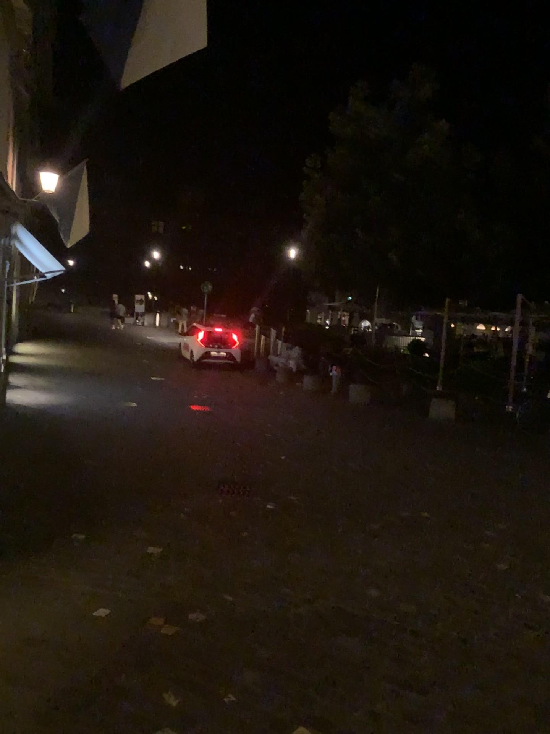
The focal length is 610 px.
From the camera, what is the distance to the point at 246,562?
418 cm

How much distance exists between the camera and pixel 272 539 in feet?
15.4

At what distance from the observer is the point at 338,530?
4957mm

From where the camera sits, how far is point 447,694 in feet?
9.16

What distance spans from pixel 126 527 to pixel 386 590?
2.02m

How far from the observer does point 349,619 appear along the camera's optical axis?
3430mm

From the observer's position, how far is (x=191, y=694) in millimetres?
2617

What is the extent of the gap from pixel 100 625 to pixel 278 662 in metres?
0.95

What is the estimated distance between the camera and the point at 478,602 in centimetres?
379

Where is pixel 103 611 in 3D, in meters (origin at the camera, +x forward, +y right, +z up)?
(3.32, -0.93, -1.37)

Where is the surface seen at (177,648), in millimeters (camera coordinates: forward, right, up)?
(2986, -471, -1411)

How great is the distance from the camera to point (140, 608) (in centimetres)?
339

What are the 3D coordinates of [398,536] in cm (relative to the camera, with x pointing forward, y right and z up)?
(489, 100, -142)

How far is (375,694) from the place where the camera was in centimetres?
274
